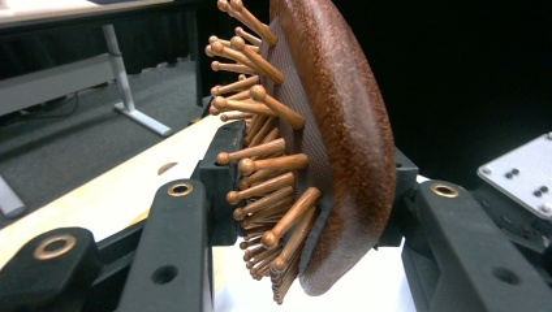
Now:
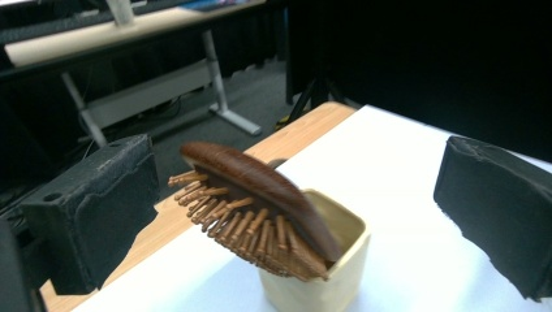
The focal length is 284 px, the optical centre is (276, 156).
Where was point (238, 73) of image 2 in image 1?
[148, 70]
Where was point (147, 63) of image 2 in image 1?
[32, 52]
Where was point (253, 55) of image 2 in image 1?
[164, 52]
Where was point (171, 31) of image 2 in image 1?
[59, 22]
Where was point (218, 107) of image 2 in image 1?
[123, 105]
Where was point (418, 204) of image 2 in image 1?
hidden
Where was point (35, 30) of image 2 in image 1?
out of view
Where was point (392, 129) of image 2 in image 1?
hidden
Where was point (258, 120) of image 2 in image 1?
[169, 120]
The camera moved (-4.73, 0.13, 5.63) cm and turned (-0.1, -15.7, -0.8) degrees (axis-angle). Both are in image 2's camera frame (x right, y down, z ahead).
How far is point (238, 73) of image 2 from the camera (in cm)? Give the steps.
Same point in image 1: (148, 70)
Lens distortion: small
Without the rotation = (148, 70) rotated by (0.1, 15.7, 0.8) degrees = (234, 75)
Shift in x = 234 - 238 = -4 px, too small to triangulate
Estimated depth: about 245.3 cm
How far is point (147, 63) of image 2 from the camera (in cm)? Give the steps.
Same point in image 1: (32, 52)
Lens distortion: small
Without the rotation = (32, 52) rotated by (0.1, 15.7, 0.8) degrees = (145, 66)
Shift in y = 66 - 63 = 3 px, too small to triangulate
Estimated depth: about 172.3 cm
